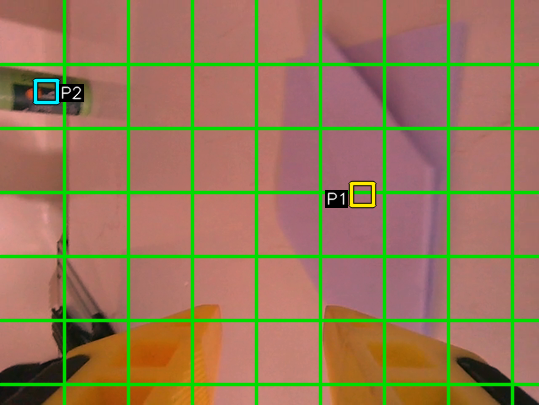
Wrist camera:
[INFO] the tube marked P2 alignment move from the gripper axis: Left by 27.3 cm, up by 1.4 cm.
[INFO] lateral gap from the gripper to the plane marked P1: Right by 4.6 cm.
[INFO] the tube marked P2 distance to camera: 39.6 cm.
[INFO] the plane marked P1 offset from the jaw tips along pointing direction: 8.5 cm.
